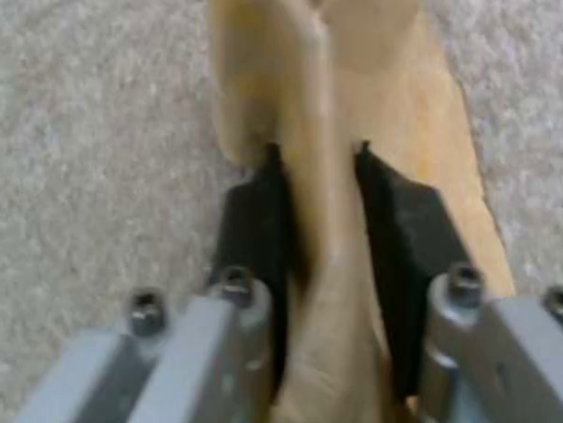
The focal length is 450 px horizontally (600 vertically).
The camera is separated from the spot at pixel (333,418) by 8.9 centimeters.
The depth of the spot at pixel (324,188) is 10.1 centimeters.
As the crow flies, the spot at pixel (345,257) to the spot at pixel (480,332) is 3.0 centimeters.
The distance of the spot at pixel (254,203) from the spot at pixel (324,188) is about 1.6 centimeters.
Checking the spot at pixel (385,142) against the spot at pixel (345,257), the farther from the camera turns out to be the spot at pixel (385,142).
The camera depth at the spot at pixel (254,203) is 10.3 centimeters.
